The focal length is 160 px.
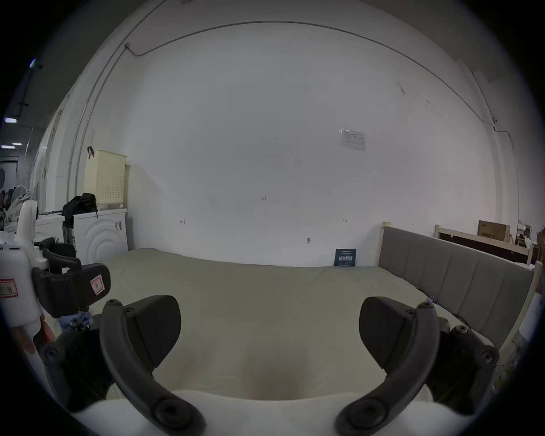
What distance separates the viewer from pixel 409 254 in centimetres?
71.2

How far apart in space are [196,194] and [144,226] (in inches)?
24.83

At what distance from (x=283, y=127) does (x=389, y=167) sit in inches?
36.51

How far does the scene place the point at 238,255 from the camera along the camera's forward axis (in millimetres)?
1149

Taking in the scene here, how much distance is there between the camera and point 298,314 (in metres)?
0.553

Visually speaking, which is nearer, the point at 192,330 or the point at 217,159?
the point at 192,330

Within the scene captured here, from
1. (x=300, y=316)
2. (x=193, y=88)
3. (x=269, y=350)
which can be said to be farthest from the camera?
(x=193, y=88)

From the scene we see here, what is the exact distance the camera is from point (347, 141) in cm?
106.4

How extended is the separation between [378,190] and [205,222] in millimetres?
1365

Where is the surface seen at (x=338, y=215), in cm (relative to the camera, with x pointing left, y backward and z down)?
(-48.2, -111.6, -2.1)

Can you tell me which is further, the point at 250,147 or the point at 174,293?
the point at 250,147

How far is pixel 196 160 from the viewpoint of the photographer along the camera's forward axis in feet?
3.585

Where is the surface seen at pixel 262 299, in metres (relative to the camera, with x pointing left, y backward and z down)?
(0.042, -0.660, 0.361)

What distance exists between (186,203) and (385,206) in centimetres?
158.0

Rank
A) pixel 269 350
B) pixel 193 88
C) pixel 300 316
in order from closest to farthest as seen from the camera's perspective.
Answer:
pixel 269 350 → pixel 300 316 → pixel 193 88

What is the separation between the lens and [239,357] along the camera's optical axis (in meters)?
0.337

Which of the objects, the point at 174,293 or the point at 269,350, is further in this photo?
the point at 174,293

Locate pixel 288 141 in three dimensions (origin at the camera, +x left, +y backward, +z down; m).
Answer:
(-0.117, -1.073, -0.555)

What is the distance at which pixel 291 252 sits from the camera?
114.3 centimetres

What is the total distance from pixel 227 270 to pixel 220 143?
35.50 inches

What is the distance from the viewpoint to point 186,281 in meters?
0.729

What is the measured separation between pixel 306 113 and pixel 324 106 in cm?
17.5

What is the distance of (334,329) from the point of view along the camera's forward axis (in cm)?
45.7
